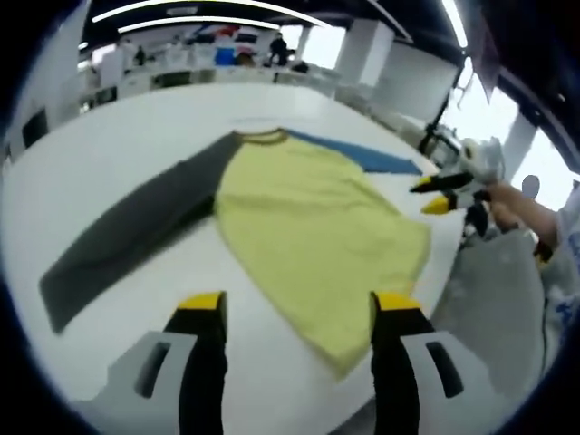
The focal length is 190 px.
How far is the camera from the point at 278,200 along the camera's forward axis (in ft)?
0.867

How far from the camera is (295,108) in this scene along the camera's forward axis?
0.654 meters

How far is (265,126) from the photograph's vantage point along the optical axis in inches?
17.92

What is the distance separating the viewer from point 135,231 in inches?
6.64

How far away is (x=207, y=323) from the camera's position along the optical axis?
0.071 m

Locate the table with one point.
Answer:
(72, 154)

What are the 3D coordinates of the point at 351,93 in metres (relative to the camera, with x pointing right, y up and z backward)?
(1.030, 2.238, -3.043)

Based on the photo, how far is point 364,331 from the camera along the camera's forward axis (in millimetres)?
151

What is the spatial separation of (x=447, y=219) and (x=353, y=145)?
32.6 cm

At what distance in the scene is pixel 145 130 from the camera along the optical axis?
0.331m

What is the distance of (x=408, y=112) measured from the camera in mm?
3694

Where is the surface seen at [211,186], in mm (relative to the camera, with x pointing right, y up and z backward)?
(-120, 37, -253)

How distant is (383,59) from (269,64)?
306.9 cm

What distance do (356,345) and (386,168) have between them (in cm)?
43.6

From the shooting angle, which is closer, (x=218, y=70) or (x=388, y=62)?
(x=218, y=70)

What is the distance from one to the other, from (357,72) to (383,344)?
4.713 m

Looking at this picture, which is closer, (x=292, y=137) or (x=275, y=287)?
(x=275, y=287)

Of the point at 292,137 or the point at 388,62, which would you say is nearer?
the point at 292,137

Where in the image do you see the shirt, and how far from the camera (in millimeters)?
(313, 231), 241 millimeters
